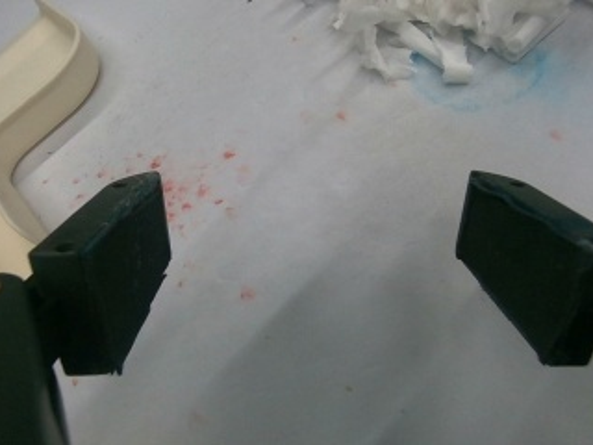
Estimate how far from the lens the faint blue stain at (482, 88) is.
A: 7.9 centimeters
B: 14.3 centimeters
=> B
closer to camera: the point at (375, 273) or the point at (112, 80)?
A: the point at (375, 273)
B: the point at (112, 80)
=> A
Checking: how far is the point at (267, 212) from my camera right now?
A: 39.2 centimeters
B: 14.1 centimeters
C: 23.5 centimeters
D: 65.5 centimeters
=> B
